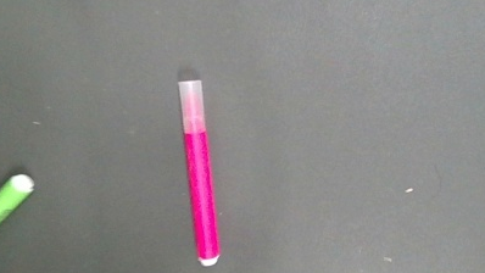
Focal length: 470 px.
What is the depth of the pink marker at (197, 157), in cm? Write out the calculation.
Actual span ≈ 13.4 cm
Opposite edges: (189, 80), (210, 265)
Apparent span = sqrt((210 - 189)^2 + (265 - 80)^2) = 186 px
Distance from the camera = focal length * actual span / apparent span = 470 * 13.4 / 186 = 33.9 cm
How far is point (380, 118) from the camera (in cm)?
32.9
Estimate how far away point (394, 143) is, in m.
0.333
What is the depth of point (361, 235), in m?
0.346
